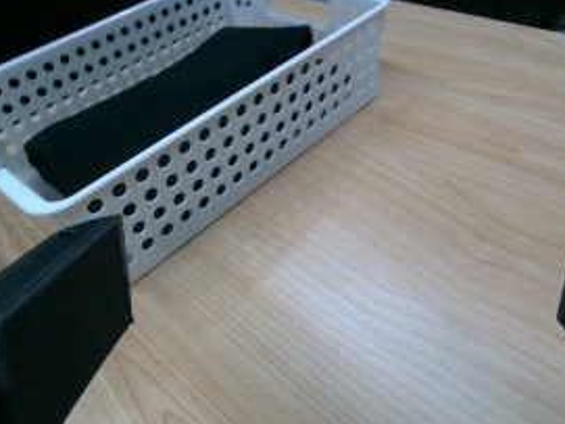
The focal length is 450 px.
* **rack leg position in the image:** not found
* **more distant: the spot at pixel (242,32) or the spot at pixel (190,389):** the spot at pixel (242,32)
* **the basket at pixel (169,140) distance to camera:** 0.253 m
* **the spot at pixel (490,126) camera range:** 0.347 m
